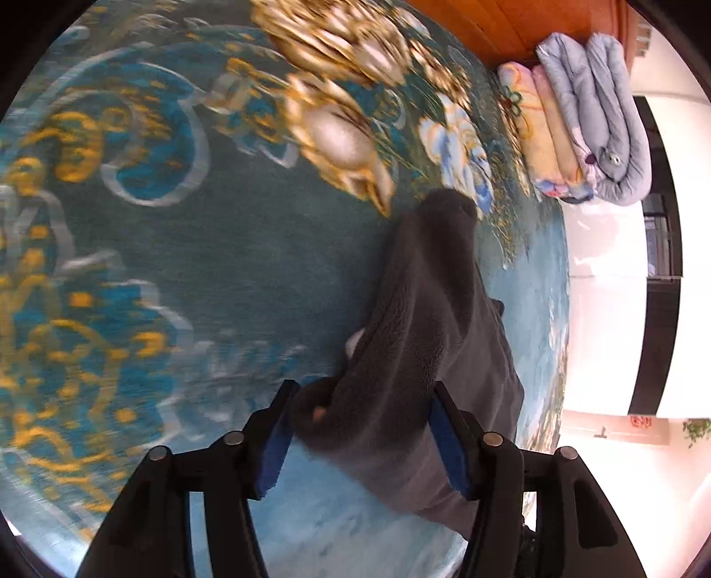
- Find a teal blanket and give the pixel.
- (222, 249)
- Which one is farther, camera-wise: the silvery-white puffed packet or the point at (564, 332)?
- No silvery-white puffed packet in view
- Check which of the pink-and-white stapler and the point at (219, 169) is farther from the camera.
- No pink-and-white stapler in this image
- Give me the range from the camera to the dark grey fleece garment.
- 17cm
